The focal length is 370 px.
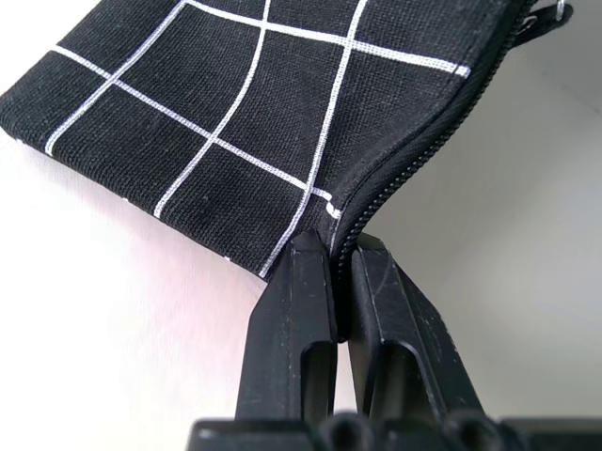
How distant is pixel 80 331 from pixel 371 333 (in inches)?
4.02

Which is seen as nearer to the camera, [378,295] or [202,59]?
[378,295]

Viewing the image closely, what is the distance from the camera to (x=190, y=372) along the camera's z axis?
12.1 centimetres

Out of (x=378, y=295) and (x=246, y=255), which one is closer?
(x=378, y=295)

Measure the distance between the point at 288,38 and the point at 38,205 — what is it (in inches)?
3.84

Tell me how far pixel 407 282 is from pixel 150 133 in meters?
0.088

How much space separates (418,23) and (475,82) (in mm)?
21

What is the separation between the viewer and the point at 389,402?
65 mm

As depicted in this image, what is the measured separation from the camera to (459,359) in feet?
0.201

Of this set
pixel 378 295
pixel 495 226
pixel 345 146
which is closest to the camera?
pixel 378 295

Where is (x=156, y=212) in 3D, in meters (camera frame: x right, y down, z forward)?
(-0.042, -0.004, 0.109)

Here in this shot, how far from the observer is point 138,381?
119 mm

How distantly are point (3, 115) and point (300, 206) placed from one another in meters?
0.095

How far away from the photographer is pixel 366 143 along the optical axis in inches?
3.79

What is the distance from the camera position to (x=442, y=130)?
8.0 cm

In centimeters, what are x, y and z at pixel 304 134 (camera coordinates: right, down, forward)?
(0.1, -2.7, 10.8)

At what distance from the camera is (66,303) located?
4.71 inches

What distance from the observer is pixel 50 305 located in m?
0.119

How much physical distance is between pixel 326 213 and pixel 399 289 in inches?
1.24

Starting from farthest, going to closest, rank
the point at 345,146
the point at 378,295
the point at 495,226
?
the point at 495,226 > the point at 345,146 > the point at 378,295

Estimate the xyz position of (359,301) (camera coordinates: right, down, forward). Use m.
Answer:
(0.011, 0.014, 0.070)

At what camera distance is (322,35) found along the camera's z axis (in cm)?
10.3
